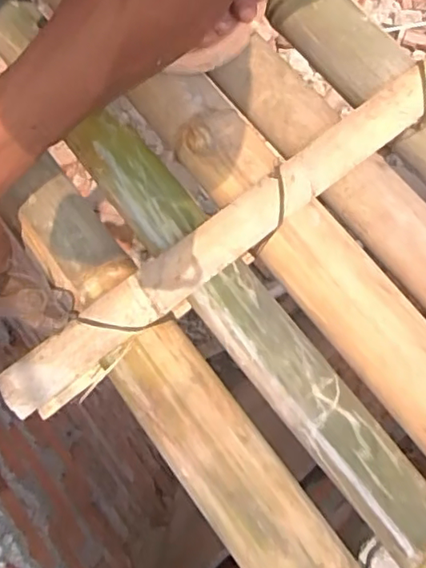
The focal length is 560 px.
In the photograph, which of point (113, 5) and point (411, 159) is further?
point (411, 159)

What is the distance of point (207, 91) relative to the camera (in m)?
0.430

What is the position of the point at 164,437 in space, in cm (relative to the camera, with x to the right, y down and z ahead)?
(-3.3, 10.2, 41.3)

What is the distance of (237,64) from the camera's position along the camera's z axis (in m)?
0.434

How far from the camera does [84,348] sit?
0.404 metres

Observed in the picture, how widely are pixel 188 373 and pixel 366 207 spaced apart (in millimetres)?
180

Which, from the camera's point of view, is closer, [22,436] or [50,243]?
[50,243]

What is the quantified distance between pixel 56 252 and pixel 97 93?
13.6 cm

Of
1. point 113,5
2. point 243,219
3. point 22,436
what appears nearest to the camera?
point 113,5

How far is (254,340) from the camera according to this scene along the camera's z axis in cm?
41.5

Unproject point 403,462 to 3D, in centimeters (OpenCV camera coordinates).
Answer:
(13.1, 11.9, 41.3)

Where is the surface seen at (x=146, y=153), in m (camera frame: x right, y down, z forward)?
(-0.053, -0.104, 0.437)

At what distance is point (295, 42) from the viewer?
0.451 metres

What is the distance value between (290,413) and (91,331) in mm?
152

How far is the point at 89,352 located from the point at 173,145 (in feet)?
0.550

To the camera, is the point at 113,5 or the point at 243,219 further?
the point at 243,219

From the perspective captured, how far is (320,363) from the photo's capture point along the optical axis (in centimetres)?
42.1

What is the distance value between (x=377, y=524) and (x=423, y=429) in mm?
69

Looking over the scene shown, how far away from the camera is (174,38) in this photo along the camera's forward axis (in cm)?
32.2

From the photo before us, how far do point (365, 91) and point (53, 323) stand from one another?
0.968 ft

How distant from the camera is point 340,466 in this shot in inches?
16.20

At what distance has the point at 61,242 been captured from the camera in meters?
0.423

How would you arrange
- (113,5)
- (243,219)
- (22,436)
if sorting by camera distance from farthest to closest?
(22,436) > (243,219) > (113,5)
